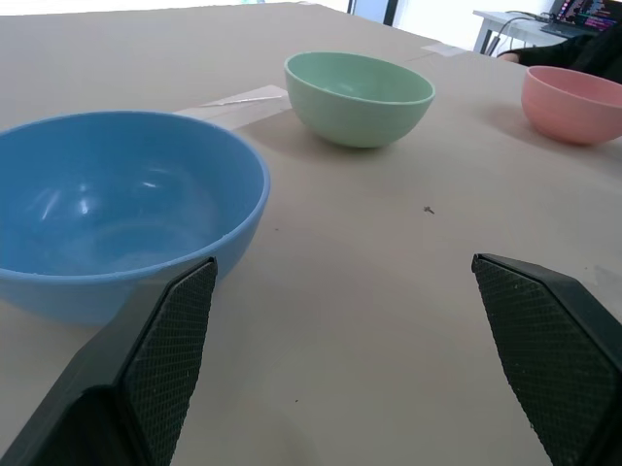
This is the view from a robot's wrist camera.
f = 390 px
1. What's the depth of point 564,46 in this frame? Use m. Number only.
1.063
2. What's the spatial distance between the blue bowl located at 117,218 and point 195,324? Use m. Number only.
0.163
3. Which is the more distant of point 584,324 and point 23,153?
point 23,153
